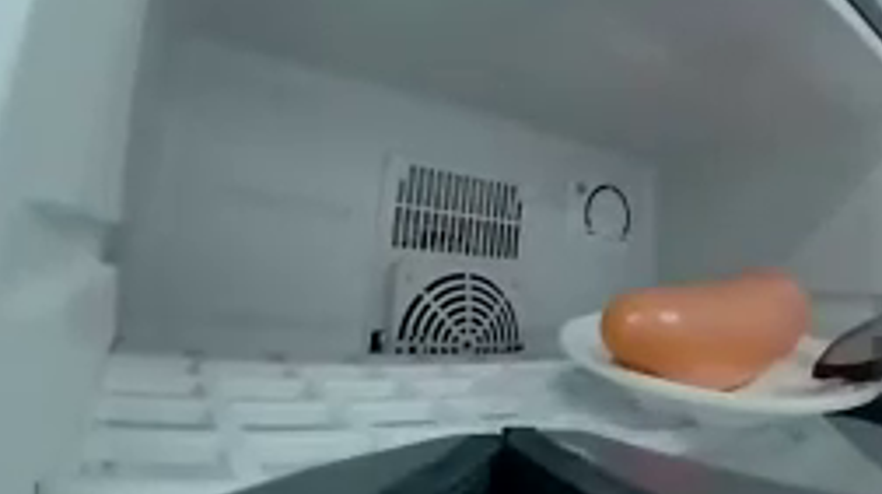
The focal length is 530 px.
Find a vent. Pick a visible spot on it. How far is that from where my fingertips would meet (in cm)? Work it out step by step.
Where the fingertips would meet: pixel (531, 422), depth ≈ 11.0 cm
Vent: pixel (439, 211), depth ≈ 29.5 cm
Ahead = object depth − fingertip depth = 29.5 − 11.0 = 18.5 cm
Right of the fingertips ≈ -3.9 cm
Down from the fingertips ≈ -3.5 cm
Distance = √(ahead² + right² + down²) = √(18.5² + (-3.9)² + (-3.5)²) = 19.2 cm
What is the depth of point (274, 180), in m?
0.24
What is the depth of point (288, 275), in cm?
24.3
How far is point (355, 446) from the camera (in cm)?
11.9
